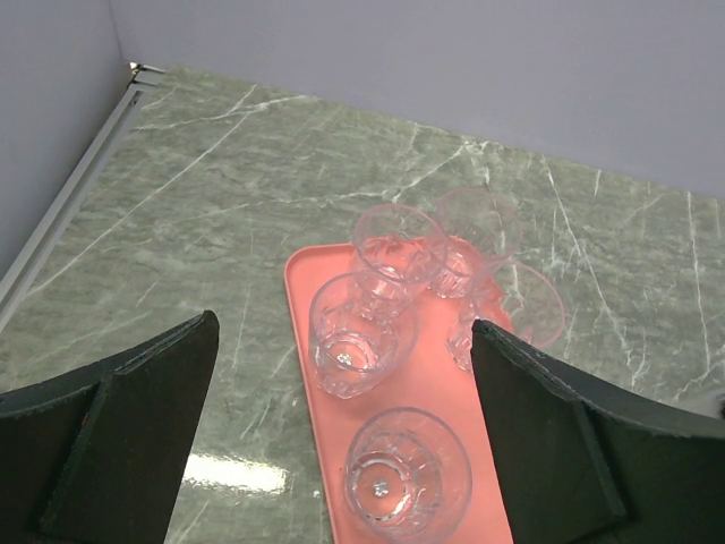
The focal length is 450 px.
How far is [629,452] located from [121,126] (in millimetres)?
600

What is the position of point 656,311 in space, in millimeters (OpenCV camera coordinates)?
(353, 43, 524)

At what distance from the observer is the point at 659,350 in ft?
1.614

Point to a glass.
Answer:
(407, 472)

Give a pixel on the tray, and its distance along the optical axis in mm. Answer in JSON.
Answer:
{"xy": [308, 285], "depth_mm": 444}

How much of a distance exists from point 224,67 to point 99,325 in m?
0.384

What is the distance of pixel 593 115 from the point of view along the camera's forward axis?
1.942 feet

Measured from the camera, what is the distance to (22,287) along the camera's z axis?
393 mm

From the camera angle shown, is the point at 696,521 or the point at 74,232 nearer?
the point at 696,521

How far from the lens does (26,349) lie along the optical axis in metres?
0.360

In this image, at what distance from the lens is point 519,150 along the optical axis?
638mm

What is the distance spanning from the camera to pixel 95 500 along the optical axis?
83mm

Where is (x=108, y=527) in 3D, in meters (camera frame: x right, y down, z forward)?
(-0.051, 0.051, 0.088)

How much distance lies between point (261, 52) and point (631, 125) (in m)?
0.504

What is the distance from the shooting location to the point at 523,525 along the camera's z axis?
100 mm

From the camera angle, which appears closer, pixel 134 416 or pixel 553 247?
pixel 134 416

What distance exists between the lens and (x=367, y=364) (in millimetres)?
407

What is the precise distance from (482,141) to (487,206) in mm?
128
